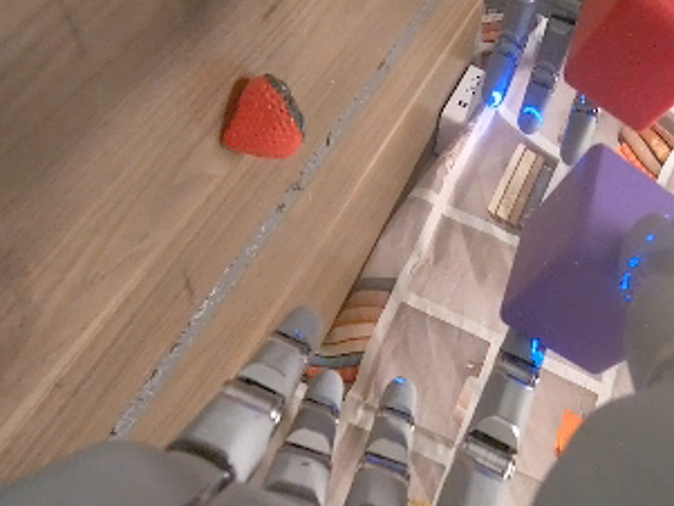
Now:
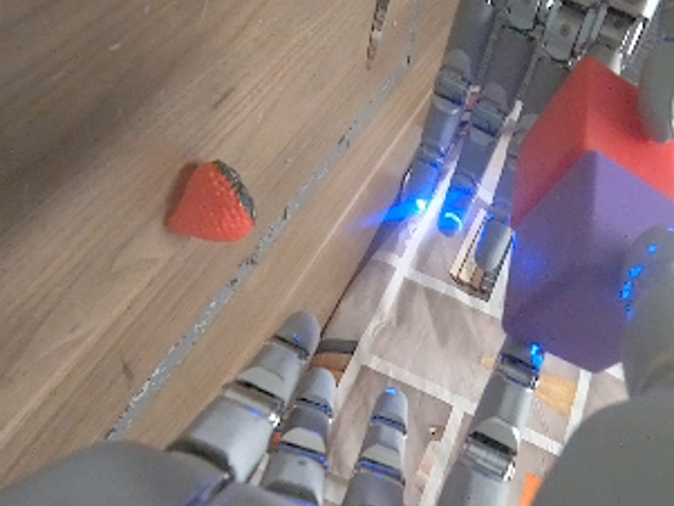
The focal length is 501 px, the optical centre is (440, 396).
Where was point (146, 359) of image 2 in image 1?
[205, 277]
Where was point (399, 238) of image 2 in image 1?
[437, 173]
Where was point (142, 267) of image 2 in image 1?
[200, 182]
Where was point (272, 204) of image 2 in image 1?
[316, 128]
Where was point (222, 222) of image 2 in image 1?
[275, 137]
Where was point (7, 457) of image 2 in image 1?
[90, 358]
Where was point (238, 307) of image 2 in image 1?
[285, 234]
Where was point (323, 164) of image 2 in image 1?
[364, 89]
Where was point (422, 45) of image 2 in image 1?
out of view
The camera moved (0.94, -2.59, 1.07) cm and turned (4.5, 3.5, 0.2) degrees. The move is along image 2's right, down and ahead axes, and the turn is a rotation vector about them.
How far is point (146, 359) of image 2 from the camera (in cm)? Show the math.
Same point in image 1: (205, 277)
Lens distortion: small, but non-square pixels can throw off triangulation
Depth ≈ 32.9 cm
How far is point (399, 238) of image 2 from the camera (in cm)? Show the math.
Same point in image 1: (437, 173)
Lens distortion: small, but non-square pixels can throw off triangulation
Depth ≈ 75.9 cm
